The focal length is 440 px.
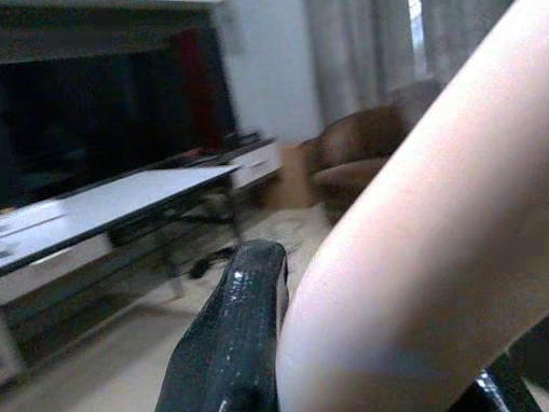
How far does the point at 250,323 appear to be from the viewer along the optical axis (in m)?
0.06

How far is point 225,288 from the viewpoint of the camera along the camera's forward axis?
72mm

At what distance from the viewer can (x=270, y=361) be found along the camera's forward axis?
2.33 inches

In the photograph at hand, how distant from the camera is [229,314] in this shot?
0.07 m

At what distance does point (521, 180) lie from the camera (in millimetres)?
54

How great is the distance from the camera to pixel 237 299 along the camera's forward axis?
0.07 meters

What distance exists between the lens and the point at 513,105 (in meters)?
0.05

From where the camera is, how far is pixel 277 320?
66mm
